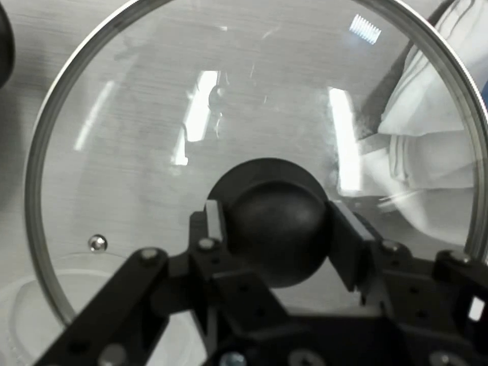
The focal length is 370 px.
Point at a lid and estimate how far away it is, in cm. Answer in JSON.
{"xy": [204, 85], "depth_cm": 35.9}
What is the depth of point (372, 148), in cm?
36.0
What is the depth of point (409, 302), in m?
0.093
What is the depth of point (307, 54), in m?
0.347
